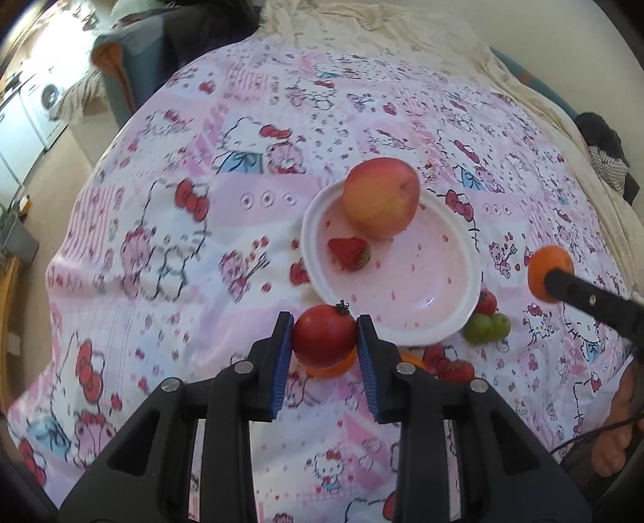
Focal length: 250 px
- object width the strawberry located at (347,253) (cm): 3.7
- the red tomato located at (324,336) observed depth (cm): 10.8
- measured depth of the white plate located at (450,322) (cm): 20.7
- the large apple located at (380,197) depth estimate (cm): 20.6
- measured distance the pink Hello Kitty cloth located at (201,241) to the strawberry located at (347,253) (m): 0.142
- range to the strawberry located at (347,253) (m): 0.224
